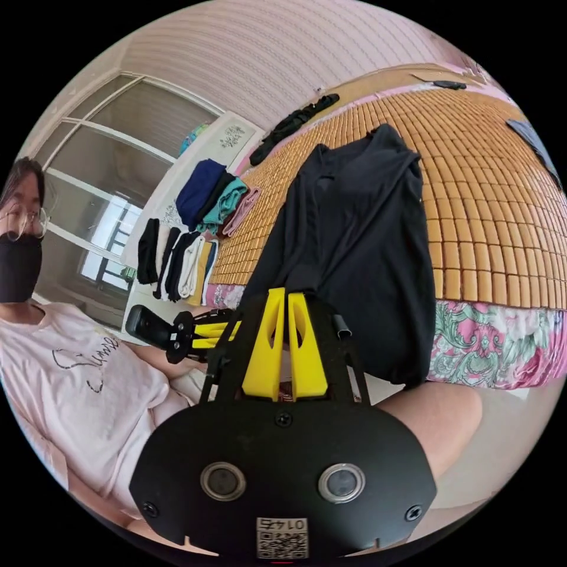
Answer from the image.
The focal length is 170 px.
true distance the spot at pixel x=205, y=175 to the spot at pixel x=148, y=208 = 0.68 m
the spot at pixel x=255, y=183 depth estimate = 0.70 m
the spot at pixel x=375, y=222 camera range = 0.22 m
